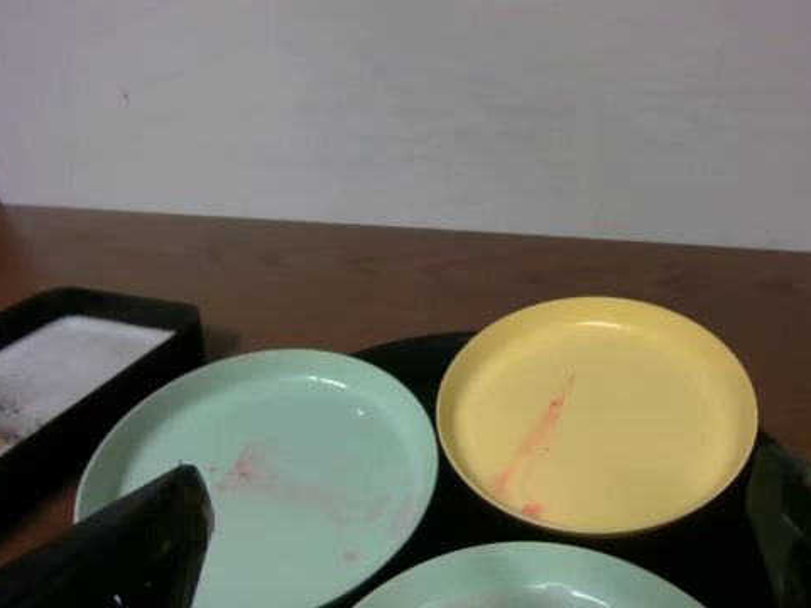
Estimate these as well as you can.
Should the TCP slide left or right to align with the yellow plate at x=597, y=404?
right

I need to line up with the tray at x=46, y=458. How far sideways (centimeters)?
25.1 left

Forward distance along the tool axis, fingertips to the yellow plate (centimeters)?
21.0

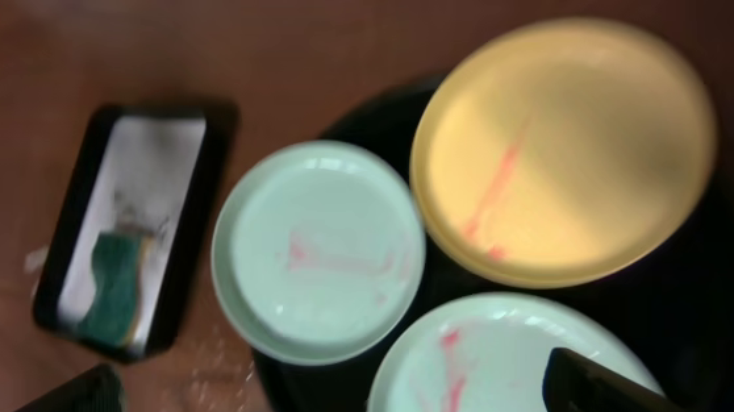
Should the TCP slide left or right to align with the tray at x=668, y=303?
right

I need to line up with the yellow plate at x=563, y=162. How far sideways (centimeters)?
17.2 right

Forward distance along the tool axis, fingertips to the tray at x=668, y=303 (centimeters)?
16.4

